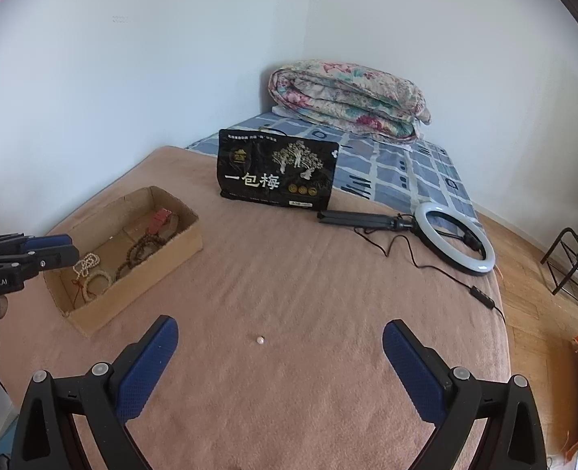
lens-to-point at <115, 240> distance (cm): 38.2
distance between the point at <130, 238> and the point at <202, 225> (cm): 14.0
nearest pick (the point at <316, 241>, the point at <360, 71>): point at <316, 241>
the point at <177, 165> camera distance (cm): 61.1
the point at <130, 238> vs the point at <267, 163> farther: point at <267, 163>
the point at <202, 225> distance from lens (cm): 45.1
